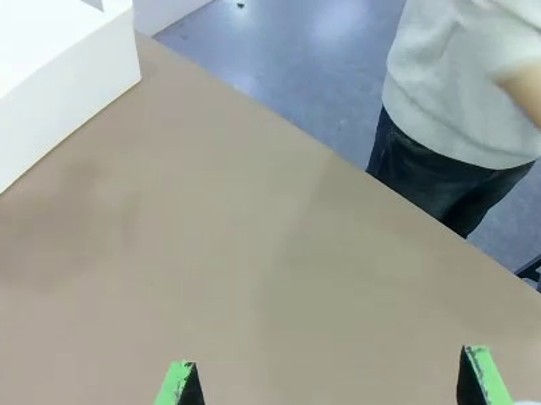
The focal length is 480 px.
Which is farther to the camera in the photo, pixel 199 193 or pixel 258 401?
pixel 199 193

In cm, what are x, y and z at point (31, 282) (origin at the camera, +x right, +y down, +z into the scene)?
(-29.6, 9.6, 54.3)

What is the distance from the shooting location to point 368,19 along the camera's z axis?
237.0 cm

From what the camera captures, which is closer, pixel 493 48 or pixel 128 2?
pixel 493 48

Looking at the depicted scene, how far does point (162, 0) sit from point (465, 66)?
2.274m

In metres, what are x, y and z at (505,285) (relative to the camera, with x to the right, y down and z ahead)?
(0.290, 0.100, 0.542)

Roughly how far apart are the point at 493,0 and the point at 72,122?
57.5 centimetres

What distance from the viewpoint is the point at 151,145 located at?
65.6 cm

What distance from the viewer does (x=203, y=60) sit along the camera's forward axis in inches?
86.38

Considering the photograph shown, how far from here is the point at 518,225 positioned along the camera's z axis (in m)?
1.581

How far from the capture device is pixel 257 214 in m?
0.594

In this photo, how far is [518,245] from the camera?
1539mm

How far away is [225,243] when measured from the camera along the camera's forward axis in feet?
1.880

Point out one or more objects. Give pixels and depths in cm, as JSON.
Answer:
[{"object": "person", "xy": [530, 27], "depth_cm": 45.0}]

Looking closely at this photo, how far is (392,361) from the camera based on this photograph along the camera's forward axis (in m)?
0.494

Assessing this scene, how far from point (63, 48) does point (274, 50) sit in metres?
1.768

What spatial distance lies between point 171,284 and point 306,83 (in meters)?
1.692

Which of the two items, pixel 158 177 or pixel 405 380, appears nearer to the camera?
pixel 405 380
